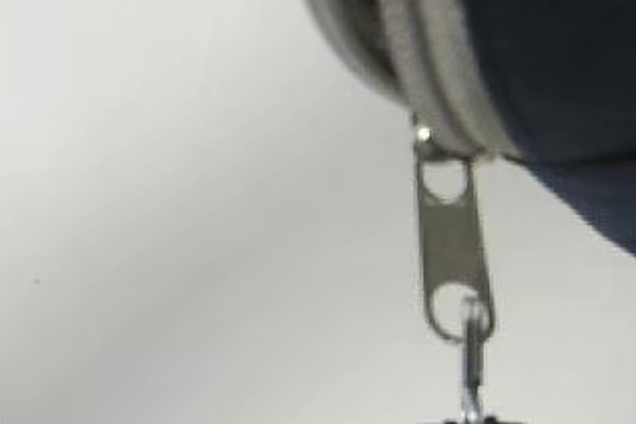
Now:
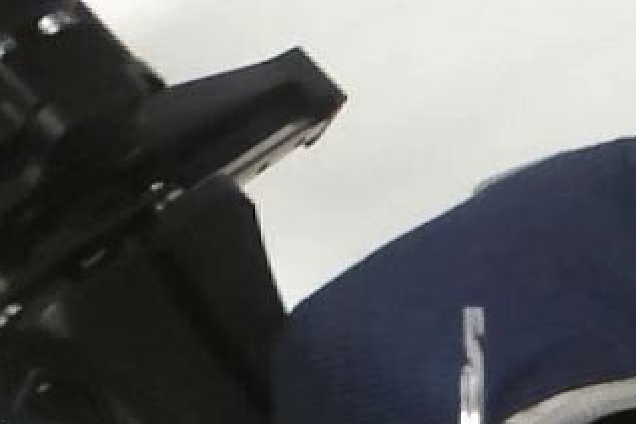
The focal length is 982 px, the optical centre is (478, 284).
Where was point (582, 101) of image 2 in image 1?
out of view
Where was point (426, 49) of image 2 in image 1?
out of view
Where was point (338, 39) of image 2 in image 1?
out of view
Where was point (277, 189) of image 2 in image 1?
out of view
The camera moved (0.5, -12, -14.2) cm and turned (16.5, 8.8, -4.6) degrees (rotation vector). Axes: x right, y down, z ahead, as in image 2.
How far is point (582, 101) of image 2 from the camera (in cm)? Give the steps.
Same point in image 1: out of view, so can't triangulate
Depth ~ 52.8 cm
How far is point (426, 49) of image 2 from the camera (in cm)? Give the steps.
Same point in image 1: out of view, so can't triangulate
Depth ~ 56.3 cm
